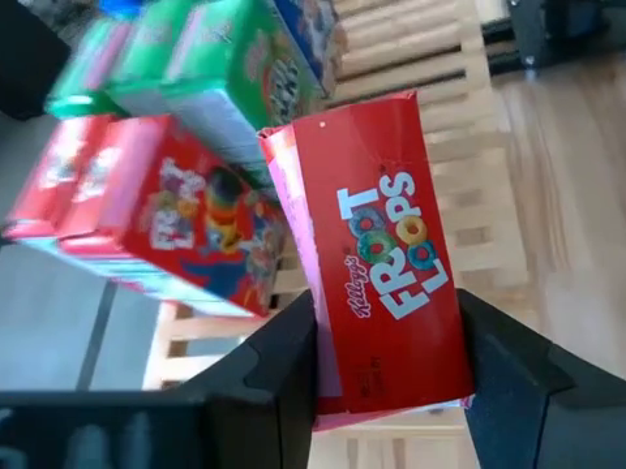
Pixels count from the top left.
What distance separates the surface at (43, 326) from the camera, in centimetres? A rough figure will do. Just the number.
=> 205
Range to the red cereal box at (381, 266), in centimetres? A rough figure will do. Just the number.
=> 9
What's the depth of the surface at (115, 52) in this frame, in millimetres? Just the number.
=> 269
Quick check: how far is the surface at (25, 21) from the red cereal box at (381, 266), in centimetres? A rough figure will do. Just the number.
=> 356
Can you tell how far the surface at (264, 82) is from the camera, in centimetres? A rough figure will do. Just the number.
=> 24
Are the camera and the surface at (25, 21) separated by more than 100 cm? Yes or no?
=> Yes.
